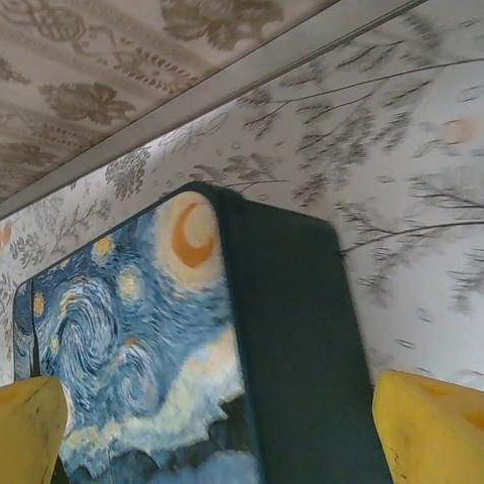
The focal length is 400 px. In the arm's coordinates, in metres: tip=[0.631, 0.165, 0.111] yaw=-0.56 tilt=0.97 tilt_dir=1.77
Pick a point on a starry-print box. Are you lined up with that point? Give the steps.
Starry-print box: at (197, 333)
Going straight down, the gripper lands at: (273, 381)
Error right in the image ≈ -0.021 m
Error up in the image ≈ 0.013 m
Image right, in the arm's axes = (cos(yaw), sin(yaw)) = (cos(-0.56), sin(-0.56)) = (0.847, -0.531)
Image up, in the arm's axes = (-sin(yaw), cos(yaw)) = (0.531, 0.847)
Move = error right × image right + error up × image up = -0.021 × (0.847, -0.531) + 0.013 × (0.531, 0.847) = (-0.011, 0.022) m
New position = tip + move = (0.631, 0.165) + (-0.011, 0.022) = (0.620, 0.187) m
Length of the move = √((-0.011)² + 0.022²) = 0.025 m
Lined up (within 0.02 m)? 0.025 ≥ 0.02, so no
